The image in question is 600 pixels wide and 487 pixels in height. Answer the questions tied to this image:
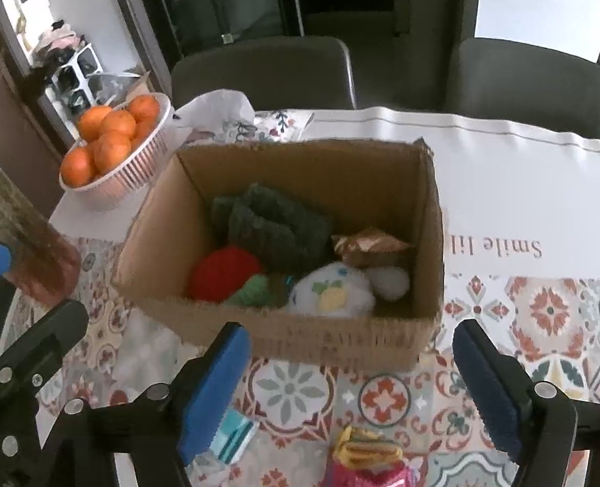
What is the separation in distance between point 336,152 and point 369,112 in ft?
0.977

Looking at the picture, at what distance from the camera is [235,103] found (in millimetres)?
410

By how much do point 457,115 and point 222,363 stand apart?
1.732ft

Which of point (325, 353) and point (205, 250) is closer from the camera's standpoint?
point (325, 353)

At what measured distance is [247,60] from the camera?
0.517 metres

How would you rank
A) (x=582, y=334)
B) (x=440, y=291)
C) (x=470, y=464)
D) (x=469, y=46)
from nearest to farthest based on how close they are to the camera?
(x=440, y=291)
(x=470, y=464)
(x=582, y=334)
(x=469, y=46)

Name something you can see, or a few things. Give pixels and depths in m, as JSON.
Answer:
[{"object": "white plush toy", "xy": [331, 296], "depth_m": 0.267}, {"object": "gold-brown packet", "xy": [371, 245], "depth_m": 0.280}, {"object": "red plush ball", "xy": [224, 269], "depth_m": 0.313}, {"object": "open cardboard box", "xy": [324, 340], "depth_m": 0.208}, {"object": "pink snack packet", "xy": [364, 480], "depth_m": 0.218}]

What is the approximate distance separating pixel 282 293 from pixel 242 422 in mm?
140

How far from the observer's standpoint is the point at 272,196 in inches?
11.98

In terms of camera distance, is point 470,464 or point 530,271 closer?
point 470,464

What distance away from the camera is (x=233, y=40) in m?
1.337

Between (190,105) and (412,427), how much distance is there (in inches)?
18.67

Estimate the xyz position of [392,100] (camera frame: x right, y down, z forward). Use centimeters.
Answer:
(48.0, -77.9, 157.9)

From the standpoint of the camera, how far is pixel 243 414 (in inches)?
11.52

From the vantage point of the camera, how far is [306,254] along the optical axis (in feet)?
1.056

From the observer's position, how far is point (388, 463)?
0.784 ft

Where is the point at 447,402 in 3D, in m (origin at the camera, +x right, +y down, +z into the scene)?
(0.135, 0.153, 0.258)

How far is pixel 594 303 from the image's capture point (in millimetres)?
260
